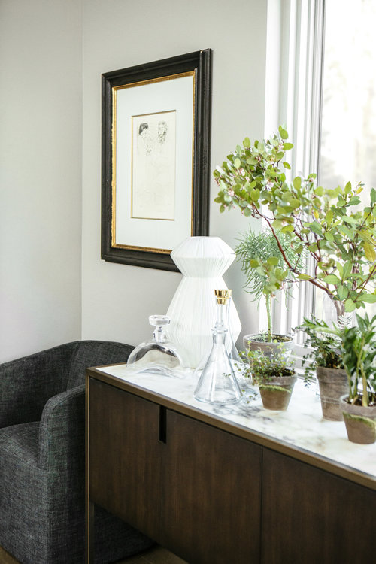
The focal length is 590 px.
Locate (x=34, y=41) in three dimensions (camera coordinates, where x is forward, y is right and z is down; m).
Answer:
(2.69, -0.70, -1.10)

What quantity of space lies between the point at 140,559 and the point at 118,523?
0.20 meters

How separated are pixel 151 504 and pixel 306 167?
116cm

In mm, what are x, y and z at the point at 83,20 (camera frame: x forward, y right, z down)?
(2771, -494, -1232)

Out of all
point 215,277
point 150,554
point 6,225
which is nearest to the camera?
point 215,277

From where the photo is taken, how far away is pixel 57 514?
2002 millimetres

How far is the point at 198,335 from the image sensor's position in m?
1.83

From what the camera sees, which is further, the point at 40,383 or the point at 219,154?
the point at 40,383

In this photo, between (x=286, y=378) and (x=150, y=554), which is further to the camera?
(x=150, y=554)

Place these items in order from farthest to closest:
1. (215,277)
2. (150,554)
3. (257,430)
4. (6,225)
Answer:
1. (6,225)
2. (150,554)
3. (215,277)
4. (257,430)

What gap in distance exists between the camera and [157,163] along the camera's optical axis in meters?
2.37

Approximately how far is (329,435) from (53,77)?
2160 mm

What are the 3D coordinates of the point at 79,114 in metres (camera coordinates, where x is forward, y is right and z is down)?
(2.83, -0.52, -0.80)

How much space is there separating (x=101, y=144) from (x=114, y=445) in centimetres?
142

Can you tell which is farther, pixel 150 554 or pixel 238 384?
pixel 150 554

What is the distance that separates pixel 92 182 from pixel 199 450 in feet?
5.48

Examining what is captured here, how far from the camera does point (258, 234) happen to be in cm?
197

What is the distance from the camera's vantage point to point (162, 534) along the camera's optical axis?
62.8 inches

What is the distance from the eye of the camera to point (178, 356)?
1.81m

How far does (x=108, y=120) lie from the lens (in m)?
2.59

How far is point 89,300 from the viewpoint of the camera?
9.36ft

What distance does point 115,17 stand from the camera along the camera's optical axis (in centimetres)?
256

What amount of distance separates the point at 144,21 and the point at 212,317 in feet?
4.36
